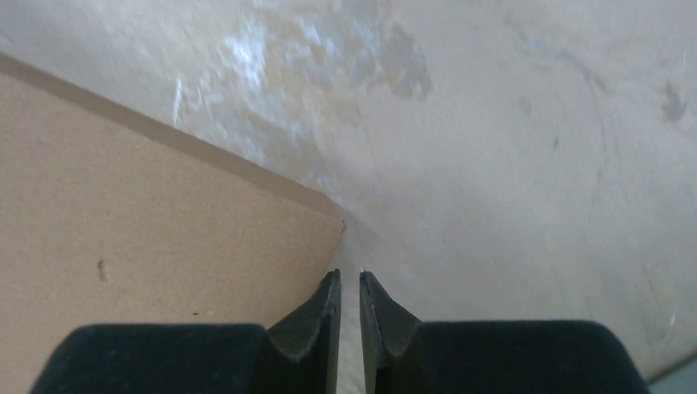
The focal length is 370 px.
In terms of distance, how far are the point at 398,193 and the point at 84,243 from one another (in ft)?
0.45

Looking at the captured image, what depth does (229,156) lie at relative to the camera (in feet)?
0.56

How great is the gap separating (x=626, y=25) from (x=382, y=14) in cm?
13.9

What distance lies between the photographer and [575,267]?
214 mm

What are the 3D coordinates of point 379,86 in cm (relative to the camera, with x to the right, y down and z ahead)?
(1.5, -5.5, 18.4)

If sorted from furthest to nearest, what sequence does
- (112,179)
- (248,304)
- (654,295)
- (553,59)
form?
(654,295)
(553,59)
(248,304)
(112,179)

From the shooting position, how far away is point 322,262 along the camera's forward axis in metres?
0.16

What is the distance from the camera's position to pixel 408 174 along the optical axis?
19.2 centimetres

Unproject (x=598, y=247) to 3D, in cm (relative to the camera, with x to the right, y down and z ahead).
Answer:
(14.9, 3.0, 21.5)

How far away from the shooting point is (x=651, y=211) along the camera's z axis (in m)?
0.22

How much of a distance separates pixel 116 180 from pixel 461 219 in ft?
0.53

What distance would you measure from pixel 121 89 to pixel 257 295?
110mm

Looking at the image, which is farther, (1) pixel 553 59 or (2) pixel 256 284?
(1) pixel 553 59

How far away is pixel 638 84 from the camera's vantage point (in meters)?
0.20

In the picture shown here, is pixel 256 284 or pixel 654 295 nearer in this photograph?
pixel 256 284

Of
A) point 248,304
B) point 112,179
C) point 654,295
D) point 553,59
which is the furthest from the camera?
point 654,295

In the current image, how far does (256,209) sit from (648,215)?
230mm

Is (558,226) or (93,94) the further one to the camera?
(558,226)

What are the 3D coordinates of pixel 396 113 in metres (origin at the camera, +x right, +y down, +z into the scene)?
(0.024, -0.042, 0.187)

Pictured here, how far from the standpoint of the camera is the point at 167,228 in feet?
0.46

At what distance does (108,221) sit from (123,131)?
3.4 cm

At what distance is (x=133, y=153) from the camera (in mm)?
134

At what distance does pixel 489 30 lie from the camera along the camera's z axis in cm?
18.8
